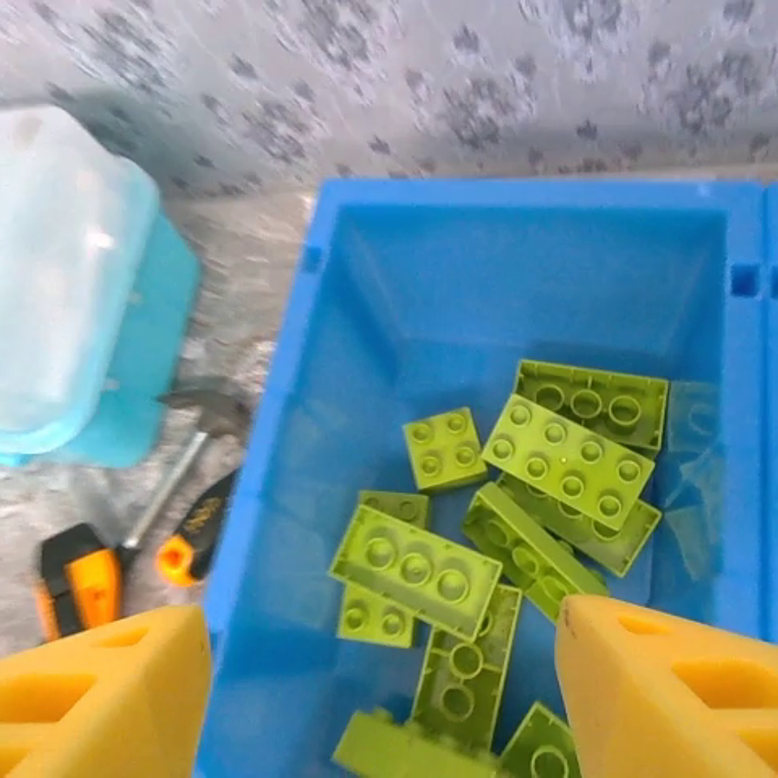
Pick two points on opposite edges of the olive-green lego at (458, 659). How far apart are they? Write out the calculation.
Actual span ≈ 3.2 cm
Endpoints: (426, 653), (507, 670)
Apparent span = √((507 − 426)² + (670 − 653)²) = 83 px
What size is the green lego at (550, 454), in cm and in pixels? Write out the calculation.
Actual span ≈ 6.3 cm
Endpoints: (495, 426), (635, 497)
Apparent span = √((635 − 495)² + (497 − 426)²) = 157 px
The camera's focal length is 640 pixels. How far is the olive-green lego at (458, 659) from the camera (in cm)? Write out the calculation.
Distance from the camera = focal length × actual span ÷ apparent span = 640 × 3.2 ÷ 83 = 24.7 cm
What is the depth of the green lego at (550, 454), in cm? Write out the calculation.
Distance from the camera = focal length × actual span ÷ apparent span = 640 × 6.3 ÷ 157 = 25.7 cm
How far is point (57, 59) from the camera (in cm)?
33.7
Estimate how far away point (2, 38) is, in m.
0.328
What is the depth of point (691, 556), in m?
0.198
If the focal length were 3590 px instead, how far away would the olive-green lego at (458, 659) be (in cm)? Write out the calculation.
Distance from the camera = focal length × actual span ÷ apparent span = 3590 × 3.2 ÷ 83 = 138.4 cm
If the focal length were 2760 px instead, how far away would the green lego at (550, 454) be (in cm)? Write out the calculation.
Distance from the camera = focal length × actual span ÷ apparent span = 2760 × 6.3 ÷ 157 = 110.8 cm
